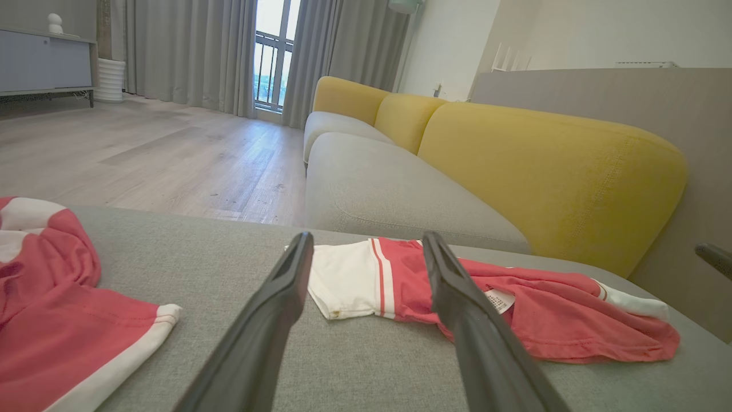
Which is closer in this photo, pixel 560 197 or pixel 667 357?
pixel 667 357

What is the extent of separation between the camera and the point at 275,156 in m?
2.079

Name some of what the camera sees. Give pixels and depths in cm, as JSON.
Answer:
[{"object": "garment", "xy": [544, 320], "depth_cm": 27.4}]

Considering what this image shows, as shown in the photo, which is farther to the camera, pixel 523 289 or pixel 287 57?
pixel 287 57

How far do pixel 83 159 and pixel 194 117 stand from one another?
5.295ft

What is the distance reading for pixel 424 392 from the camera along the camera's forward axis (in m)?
0.203

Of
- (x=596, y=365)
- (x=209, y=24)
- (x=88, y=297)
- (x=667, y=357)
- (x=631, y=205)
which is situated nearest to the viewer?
(x=88, y=297)

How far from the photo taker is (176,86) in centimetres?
307.1

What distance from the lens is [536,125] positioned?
87.8cm

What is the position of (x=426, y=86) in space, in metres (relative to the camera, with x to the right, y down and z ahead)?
(0.535, -1.177, 2.493)

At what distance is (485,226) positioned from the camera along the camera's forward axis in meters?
0.702

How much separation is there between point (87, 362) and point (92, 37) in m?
3.494

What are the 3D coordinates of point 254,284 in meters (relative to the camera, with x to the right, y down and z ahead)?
(-0.106, 0.063, 0.264)

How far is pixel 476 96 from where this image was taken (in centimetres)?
173.9

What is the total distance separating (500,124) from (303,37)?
296.6cm

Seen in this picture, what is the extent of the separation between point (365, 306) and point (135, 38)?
3.999 metres

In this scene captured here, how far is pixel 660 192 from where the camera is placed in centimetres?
66.1

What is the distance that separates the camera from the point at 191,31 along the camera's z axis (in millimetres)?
2904
